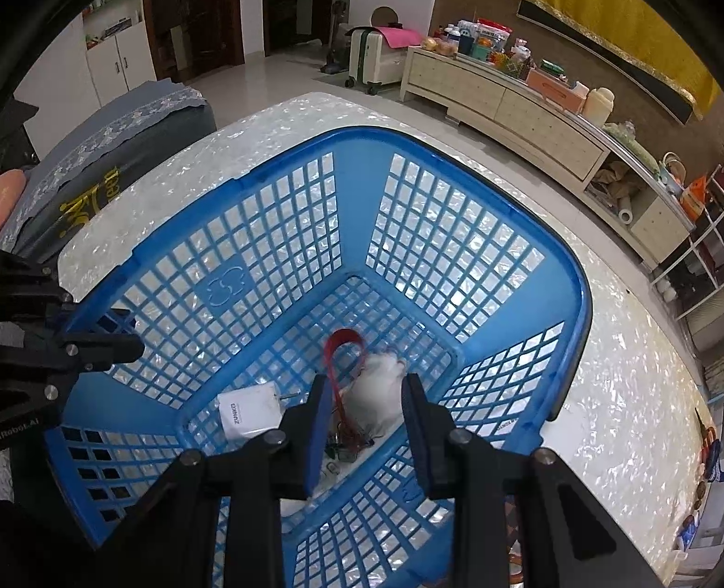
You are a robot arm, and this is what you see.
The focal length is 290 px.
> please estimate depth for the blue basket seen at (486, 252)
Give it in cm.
Looks like 17.9 cm.
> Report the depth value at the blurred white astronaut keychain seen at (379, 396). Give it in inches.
It's 6.7 in away.
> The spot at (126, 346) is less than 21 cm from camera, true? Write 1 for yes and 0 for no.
1
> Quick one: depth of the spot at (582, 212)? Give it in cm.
Roughly 115.7 cm.
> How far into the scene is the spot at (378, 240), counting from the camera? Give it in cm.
It's 23.9 cm away.
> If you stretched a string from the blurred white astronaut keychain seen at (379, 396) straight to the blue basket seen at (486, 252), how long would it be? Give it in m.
Estimated: 0.118 m.
